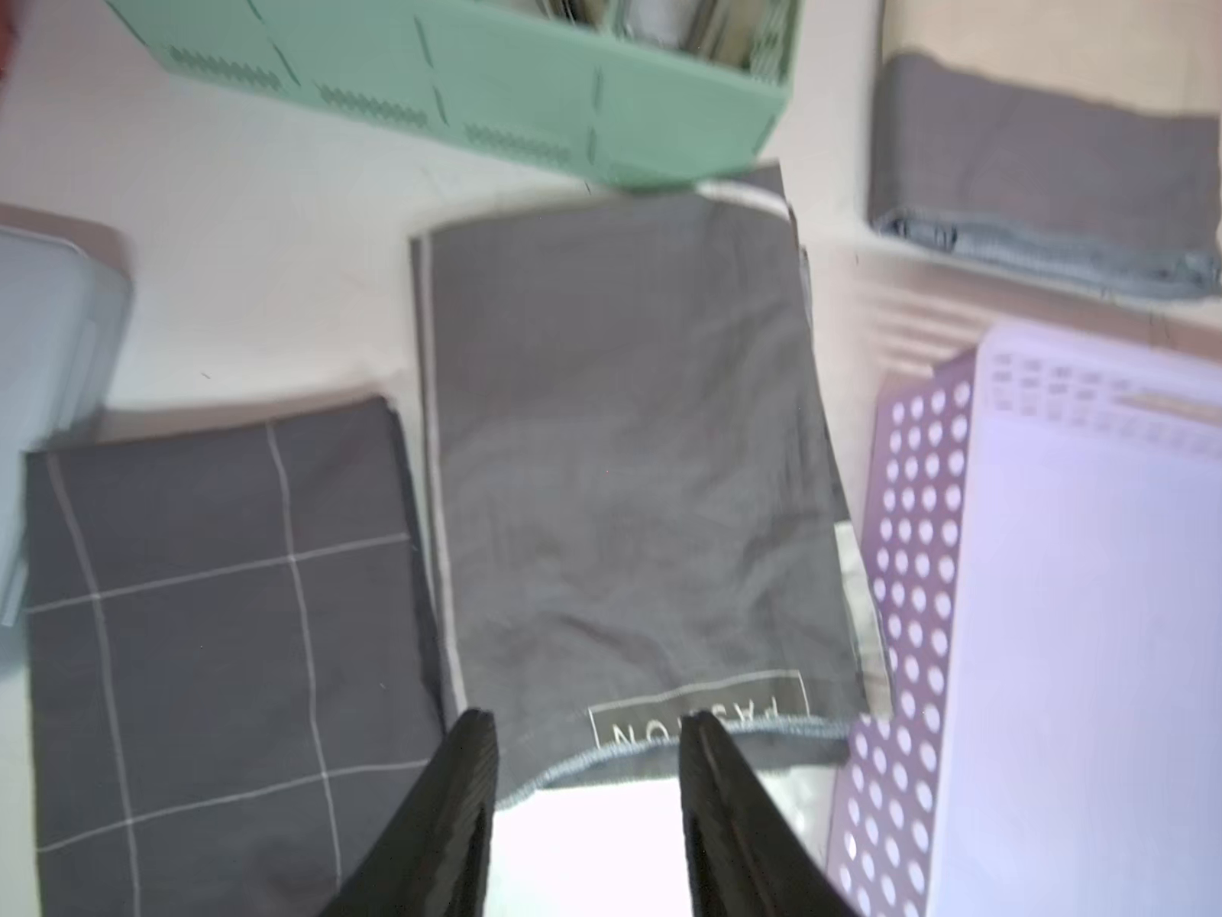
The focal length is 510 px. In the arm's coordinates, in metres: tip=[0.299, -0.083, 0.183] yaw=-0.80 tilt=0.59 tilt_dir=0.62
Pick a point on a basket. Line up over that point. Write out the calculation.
Basket: pixel (1085, 769)
Where the gripper would land: (551, 598)
Gap right in the image ≈ 0.297 m
Gap up in the image ≈ -0.093 m
Image right, in the arm's axes = (cos(yaw), sin(yaw)) = (cos(-0.80), sin(-0.80)) = (0.697, -0.717)
Image up, in the arm's axes = (-sin(yaw), cos(yaw)) = (0.717, 0.697)
Move = gap right × image right + gap up × image up = 0.297 × (0.697, -0.717) + (-0.093) × (0.717, 0.697) = (0.140, -0.278) m
New position = tip + move = (0.299, -0.083) + (0.140, -0.278) = (0.439, -0.361) m
Distance to move = √(0.140² + (-0.278)²) = 0.311 m
Already lined up (within 0.02 m)? 0.311 ≥ 0.02, so no
